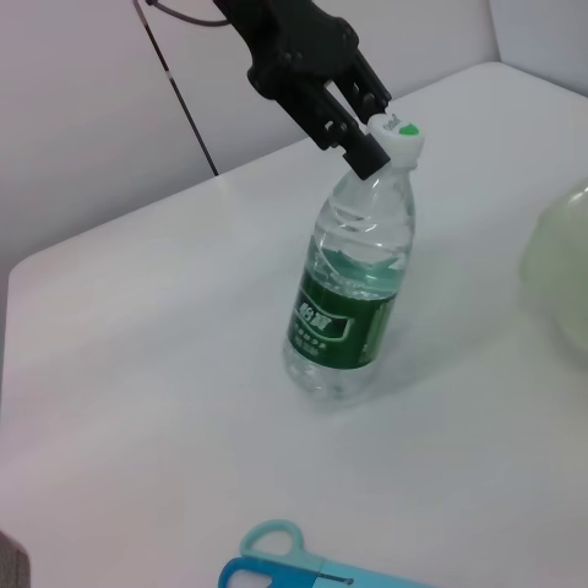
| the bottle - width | 0.06 meters. |
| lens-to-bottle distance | 0.40 meters. |
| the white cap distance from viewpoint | 0.39 meters. |
